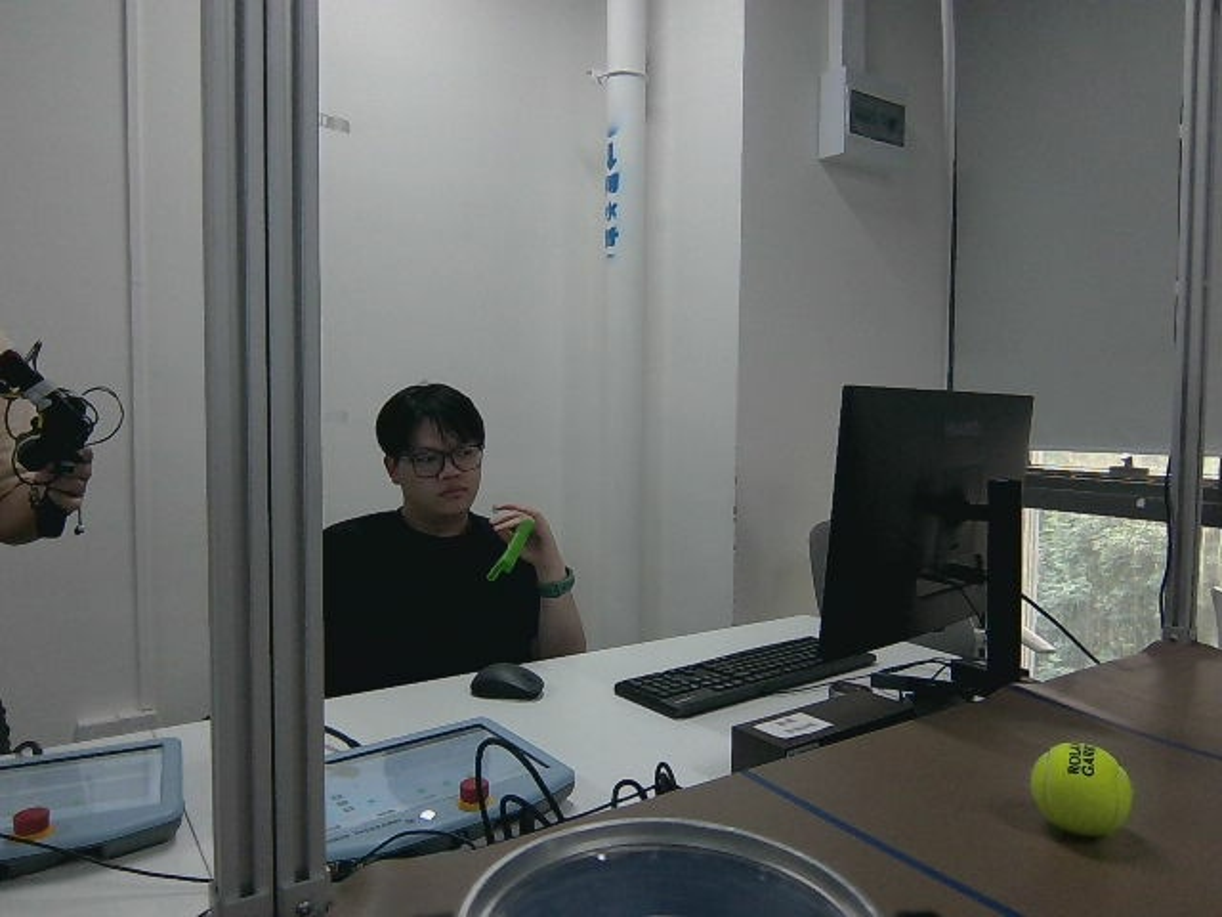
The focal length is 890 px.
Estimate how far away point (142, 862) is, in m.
0.819
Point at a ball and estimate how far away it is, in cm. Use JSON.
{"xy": [1079, 784], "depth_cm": 65.5}
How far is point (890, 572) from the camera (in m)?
1.080
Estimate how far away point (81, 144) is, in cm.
215.0
